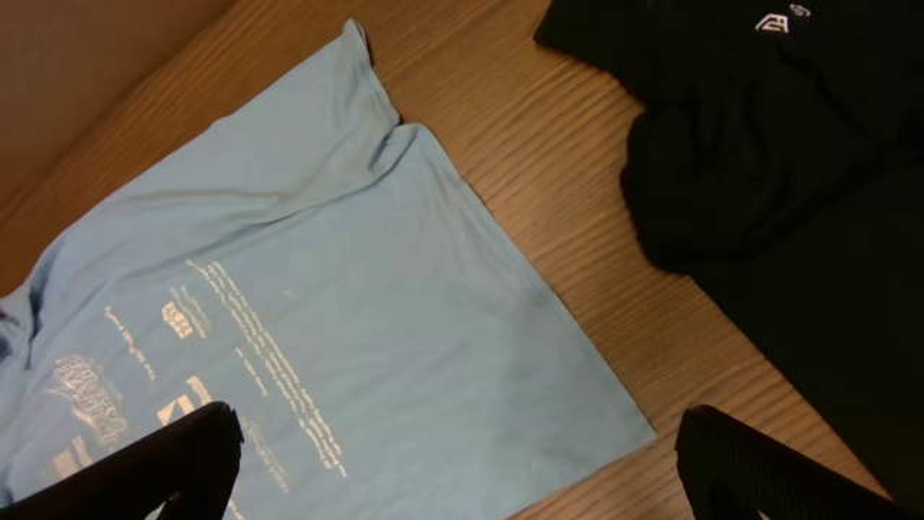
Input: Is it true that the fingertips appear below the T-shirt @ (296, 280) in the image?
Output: Yes
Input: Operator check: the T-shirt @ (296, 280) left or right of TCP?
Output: Left
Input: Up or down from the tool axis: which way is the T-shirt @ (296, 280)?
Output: Down
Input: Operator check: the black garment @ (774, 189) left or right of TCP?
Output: Right
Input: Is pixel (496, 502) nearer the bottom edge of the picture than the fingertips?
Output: Yes
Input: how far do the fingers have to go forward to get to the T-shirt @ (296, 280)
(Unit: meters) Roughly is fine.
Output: 0.33 meters
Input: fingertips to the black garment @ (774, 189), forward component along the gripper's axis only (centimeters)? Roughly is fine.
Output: 26 centimeters
